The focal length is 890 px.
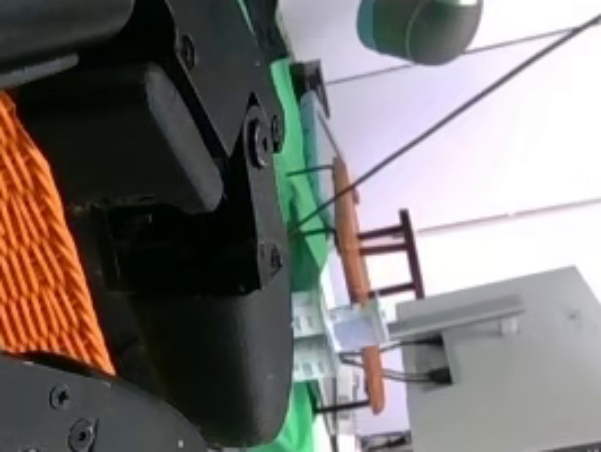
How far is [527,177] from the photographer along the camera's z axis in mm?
2048

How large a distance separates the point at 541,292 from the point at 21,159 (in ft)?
4.345

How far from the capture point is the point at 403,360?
153.0 cm

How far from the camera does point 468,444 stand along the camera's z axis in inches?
52.11

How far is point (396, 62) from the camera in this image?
193.0 centimetres

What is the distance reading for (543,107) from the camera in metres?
1.982

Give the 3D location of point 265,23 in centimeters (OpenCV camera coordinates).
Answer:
(-5.4, -28.7, 129.0)

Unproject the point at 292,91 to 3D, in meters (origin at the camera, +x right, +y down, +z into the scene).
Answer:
(-0.019, -0.234, 1.584)

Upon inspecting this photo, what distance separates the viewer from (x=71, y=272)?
0.417 metres

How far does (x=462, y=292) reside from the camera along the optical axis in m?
1.600

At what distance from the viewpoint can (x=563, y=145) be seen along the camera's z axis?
6.613 ft

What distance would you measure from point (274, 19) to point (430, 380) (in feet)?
2.035

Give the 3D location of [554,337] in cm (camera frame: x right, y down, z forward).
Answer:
(39.8, 18.1, 148.4)

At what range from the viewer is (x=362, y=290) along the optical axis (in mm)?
1121
